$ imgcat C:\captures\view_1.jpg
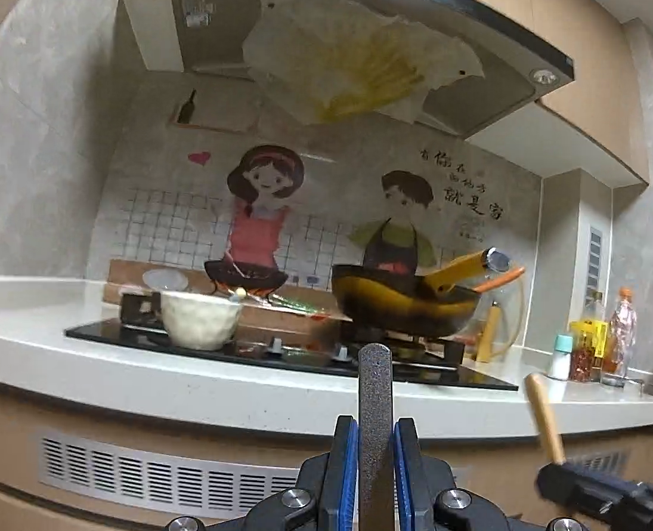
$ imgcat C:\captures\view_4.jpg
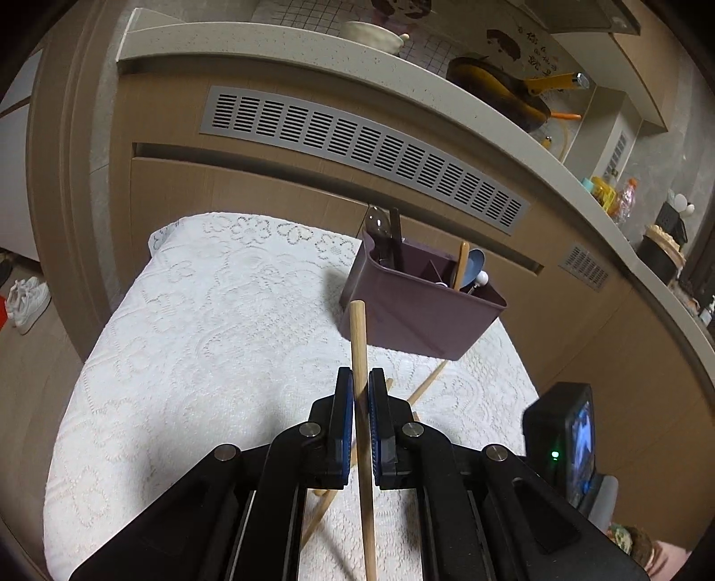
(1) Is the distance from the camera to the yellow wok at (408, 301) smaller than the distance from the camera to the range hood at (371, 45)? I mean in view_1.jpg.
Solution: Yes.
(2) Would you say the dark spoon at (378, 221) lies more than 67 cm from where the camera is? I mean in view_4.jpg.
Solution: No.
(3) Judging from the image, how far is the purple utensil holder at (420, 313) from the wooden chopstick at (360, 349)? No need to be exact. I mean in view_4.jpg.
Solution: Approximately 19 cm.
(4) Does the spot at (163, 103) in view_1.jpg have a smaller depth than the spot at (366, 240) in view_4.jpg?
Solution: No.
